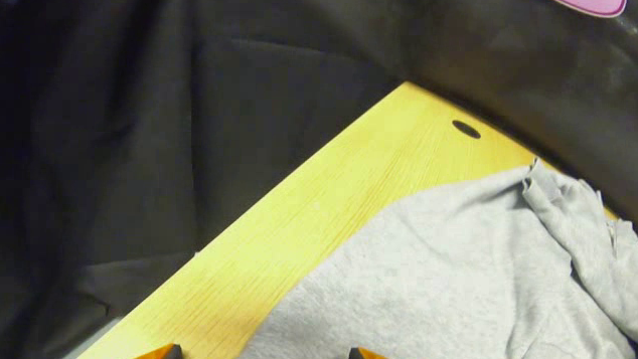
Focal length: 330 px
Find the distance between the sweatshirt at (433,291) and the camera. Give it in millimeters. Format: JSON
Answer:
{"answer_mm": 206}
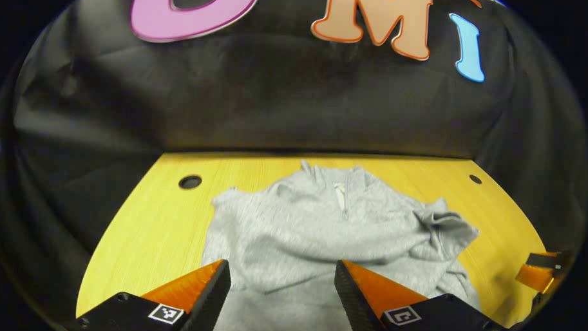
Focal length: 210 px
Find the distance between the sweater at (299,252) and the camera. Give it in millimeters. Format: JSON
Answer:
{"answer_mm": 216}
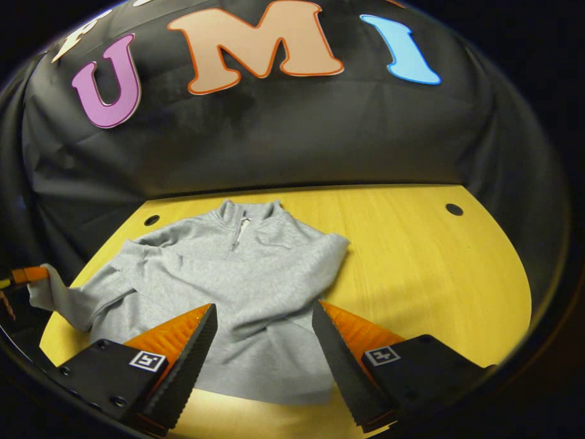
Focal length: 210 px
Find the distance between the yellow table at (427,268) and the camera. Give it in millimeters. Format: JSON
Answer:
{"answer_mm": 287}
